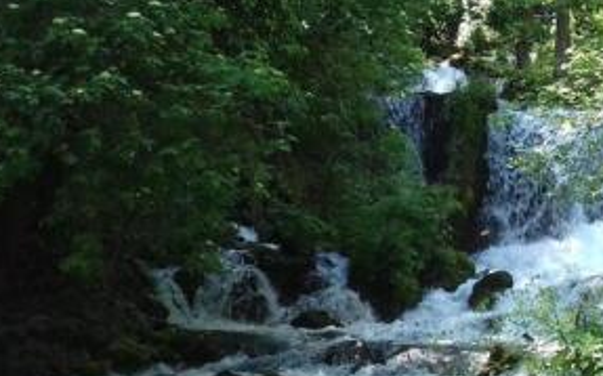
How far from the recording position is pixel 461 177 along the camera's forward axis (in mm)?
23052

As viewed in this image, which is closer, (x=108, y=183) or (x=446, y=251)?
(x=108, y=183)

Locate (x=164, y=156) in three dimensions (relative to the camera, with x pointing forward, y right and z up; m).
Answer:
(12.17, -1.46, 0.33)

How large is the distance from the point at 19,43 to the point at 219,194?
8.89 feet

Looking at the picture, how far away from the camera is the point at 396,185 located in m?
18.5

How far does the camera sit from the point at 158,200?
41.9ft

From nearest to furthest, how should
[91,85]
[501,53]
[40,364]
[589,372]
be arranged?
[589,372], [91,85], [40,364], [501,53]

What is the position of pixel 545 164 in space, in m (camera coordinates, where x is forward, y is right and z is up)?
(13.51, 3.04, 0.30)

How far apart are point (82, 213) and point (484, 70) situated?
53.2 ft

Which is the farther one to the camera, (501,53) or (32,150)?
(501,53)

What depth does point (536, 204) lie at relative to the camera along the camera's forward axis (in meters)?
21.8

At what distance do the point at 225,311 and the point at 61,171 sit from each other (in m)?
5.44

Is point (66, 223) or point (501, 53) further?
point (501, 53)

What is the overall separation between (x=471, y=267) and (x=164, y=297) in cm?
572

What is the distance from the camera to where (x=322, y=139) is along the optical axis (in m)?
15.4

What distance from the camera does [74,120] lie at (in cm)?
1243

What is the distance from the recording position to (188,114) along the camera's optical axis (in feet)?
39.3

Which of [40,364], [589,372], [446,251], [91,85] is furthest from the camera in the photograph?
[446,251]

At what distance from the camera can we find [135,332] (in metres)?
15.4

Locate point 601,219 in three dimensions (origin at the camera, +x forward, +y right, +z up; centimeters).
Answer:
(2074, 579, -59)

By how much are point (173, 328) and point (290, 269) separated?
4.45 m

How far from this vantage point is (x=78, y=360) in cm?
1438

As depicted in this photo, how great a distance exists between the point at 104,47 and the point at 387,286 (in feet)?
29.4
